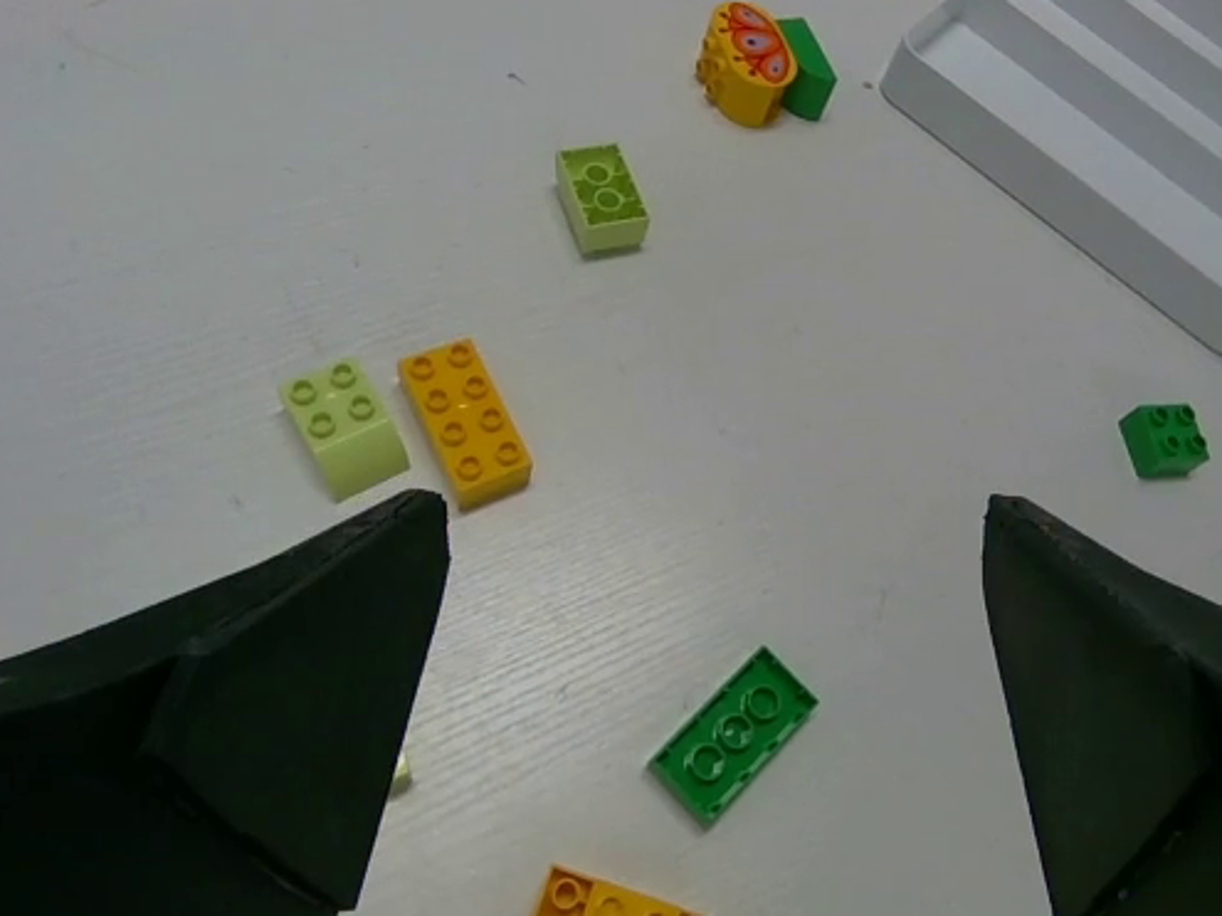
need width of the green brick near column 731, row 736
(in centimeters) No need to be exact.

3 cm

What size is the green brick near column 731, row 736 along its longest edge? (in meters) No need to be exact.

0.06 m

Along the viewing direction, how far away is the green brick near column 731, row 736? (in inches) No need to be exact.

15 in

